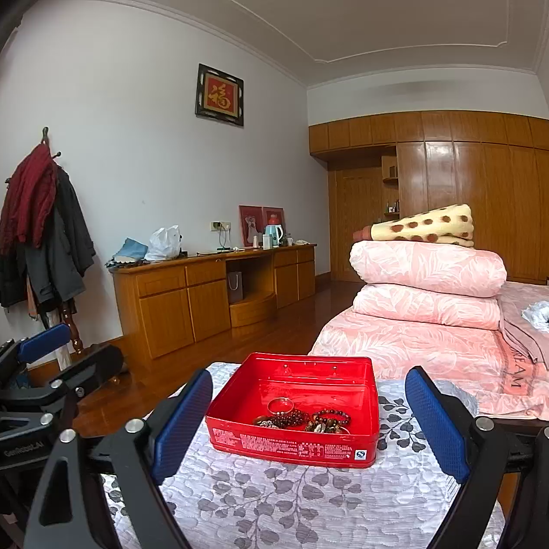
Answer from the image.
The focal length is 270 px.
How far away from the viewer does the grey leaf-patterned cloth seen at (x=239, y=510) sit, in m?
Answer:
approx. 0.238 m
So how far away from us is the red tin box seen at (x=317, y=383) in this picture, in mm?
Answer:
approx. 535 mm
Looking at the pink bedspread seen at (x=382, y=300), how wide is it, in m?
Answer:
approx. 0.124 m
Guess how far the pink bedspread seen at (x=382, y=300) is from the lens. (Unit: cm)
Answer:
approx. 106.0 cm
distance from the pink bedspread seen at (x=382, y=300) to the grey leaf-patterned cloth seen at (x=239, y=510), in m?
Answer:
approx. 0.938 m
